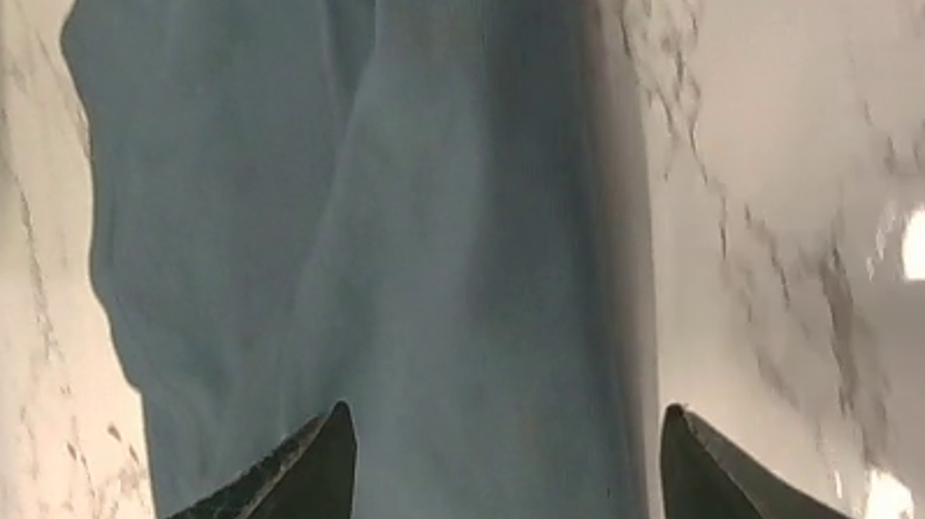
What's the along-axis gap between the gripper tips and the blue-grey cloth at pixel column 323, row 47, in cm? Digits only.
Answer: 12.3
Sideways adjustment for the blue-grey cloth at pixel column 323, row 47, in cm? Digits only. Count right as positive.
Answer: -4.8
